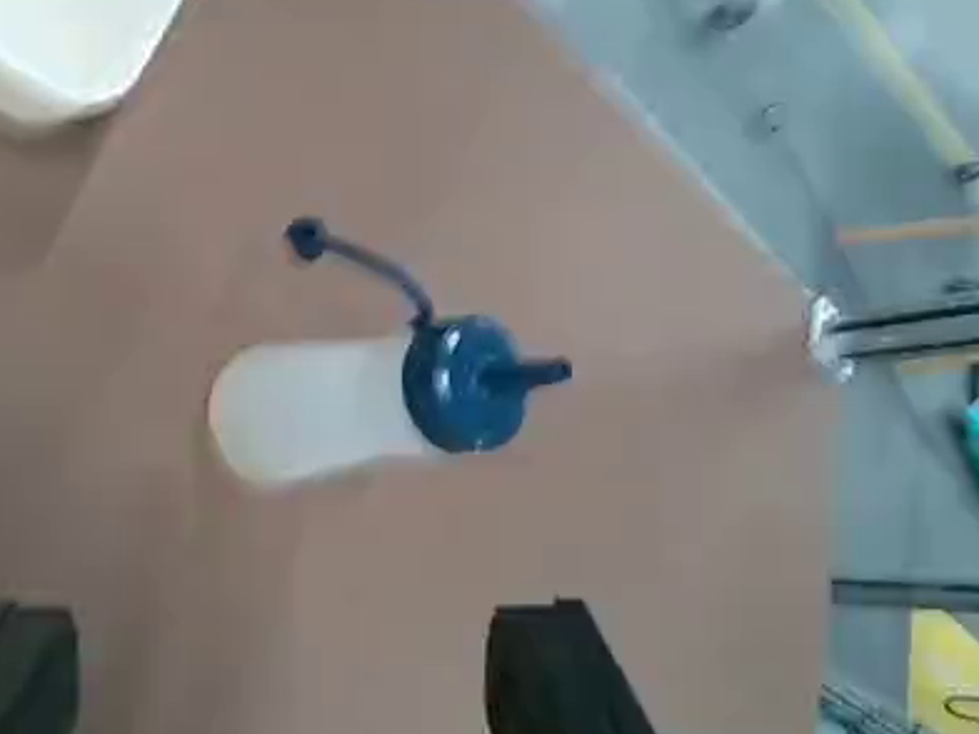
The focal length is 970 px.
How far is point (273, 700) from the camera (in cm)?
47.5
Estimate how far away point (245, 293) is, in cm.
50.6
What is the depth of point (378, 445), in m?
0.41
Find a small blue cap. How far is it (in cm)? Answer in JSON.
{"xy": [468, 378], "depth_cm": 37.5}
